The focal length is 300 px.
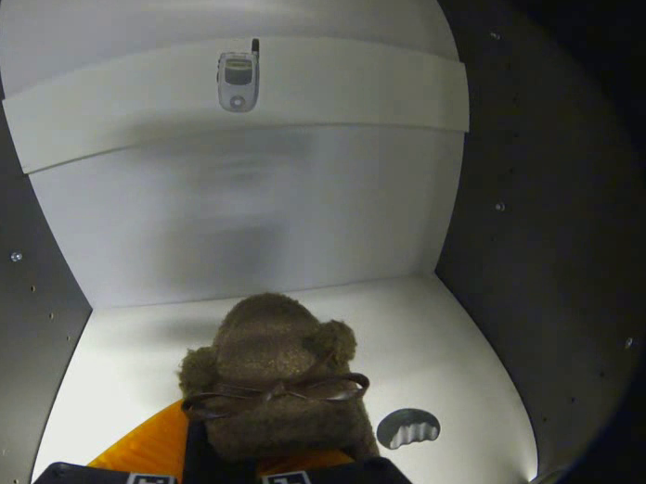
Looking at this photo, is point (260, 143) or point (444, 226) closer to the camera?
point (260, 143)

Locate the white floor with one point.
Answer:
(457,367)

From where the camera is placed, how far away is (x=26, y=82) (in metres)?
0.102

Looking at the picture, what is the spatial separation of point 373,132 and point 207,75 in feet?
0.391

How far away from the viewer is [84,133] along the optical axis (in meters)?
0.142

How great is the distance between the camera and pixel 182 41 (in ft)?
0.442

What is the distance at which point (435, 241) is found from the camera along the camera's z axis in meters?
0.282

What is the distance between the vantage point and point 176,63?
14.2 cm

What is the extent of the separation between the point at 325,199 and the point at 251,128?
7.9cm

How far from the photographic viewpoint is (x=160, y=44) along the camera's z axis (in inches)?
5.15

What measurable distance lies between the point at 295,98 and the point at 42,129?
0.174 m

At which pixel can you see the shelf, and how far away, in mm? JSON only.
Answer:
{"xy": [364, 98], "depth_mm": 191}

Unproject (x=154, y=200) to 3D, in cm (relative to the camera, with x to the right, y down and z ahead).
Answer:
(-11.4, -3.5, 18.6)

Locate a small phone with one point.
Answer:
(238, 80)

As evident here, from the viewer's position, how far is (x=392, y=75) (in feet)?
0.610

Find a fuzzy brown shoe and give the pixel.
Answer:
[271, 376]

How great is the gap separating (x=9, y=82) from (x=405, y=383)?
1.219 ft

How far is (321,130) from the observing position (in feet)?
0.640

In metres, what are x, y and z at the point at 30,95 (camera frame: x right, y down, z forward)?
(-0.178, -0.127, 0.109)

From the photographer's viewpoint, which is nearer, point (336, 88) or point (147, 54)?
point (147, 54)
